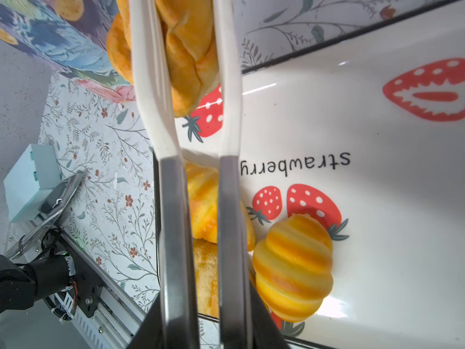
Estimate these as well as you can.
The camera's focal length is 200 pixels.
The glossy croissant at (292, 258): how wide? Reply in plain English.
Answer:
The true width of the glossy croissant at (292, 258) is 64 mm.
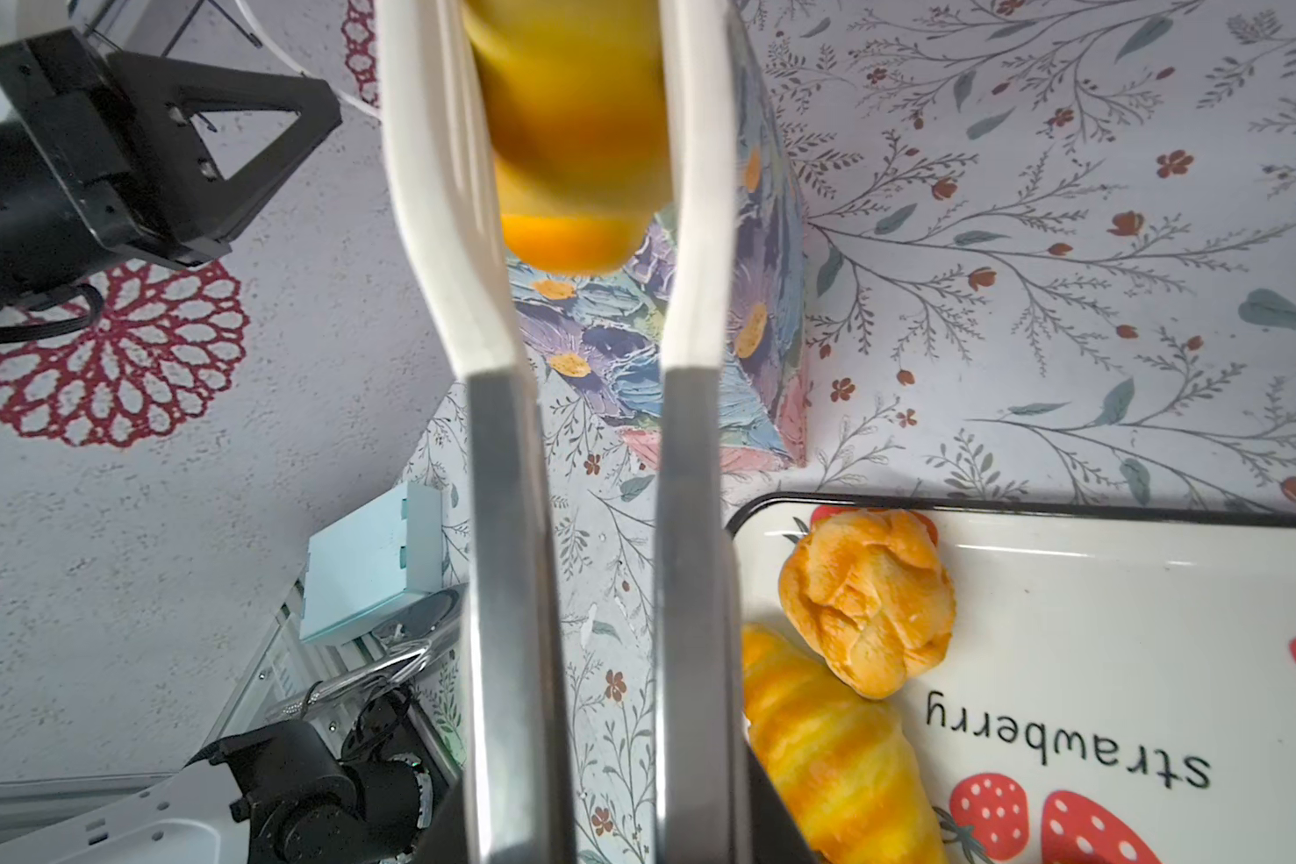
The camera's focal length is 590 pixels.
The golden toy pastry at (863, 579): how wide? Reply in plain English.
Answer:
The true width of the golden toy pastry at (863, 579) is 79 mm.
